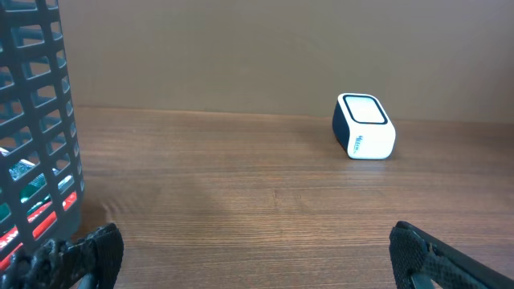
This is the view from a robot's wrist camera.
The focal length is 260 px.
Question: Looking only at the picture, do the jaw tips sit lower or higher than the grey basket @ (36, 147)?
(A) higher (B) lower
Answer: (B) lower

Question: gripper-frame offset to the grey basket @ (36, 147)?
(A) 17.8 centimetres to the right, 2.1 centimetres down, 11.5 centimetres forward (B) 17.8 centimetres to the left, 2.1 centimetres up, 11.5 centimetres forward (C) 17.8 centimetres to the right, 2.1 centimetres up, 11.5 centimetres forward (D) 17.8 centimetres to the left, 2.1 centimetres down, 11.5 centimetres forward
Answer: (D) 17.8 centimetres to the left, 2.1 centimetres down, 11.5 centimetres forward

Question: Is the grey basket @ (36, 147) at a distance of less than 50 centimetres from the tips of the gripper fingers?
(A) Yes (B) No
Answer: (A) Yes

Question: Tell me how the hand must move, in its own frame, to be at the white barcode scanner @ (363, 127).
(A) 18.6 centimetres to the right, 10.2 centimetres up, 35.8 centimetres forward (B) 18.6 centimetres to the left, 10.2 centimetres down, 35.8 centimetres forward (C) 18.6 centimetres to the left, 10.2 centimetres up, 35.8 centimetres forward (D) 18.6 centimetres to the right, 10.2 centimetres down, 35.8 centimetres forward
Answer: (D) 18.6 centimetres to the right, 10.2 centimetres down, 35.8 centimetres forward

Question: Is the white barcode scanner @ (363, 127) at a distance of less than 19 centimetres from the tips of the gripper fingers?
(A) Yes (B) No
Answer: (B) No

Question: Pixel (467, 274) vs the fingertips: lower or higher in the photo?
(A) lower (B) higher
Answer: (A) lower

